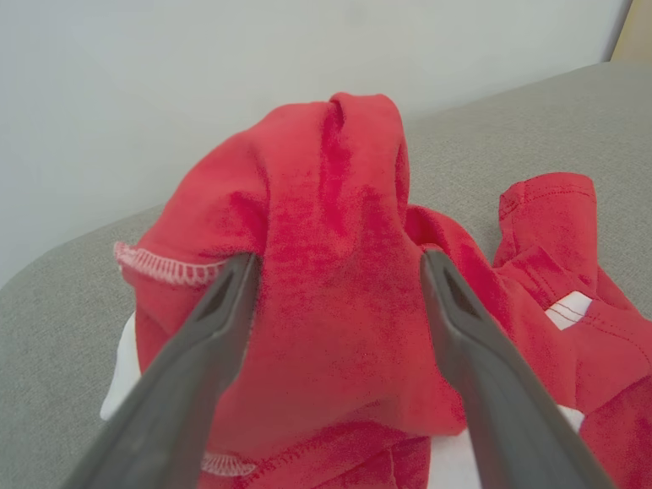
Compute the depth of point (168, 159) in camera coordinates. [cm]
50.1 cm.
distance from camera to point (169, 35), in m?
0.426 m.
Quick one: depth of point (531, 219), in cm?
26.7 cm.
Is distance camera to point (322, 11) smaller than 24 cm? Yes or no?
No.
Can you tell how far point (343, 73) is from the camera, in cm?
53.7 cm.
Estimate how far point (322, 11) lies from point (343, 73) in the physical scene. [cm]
7.9 cm.
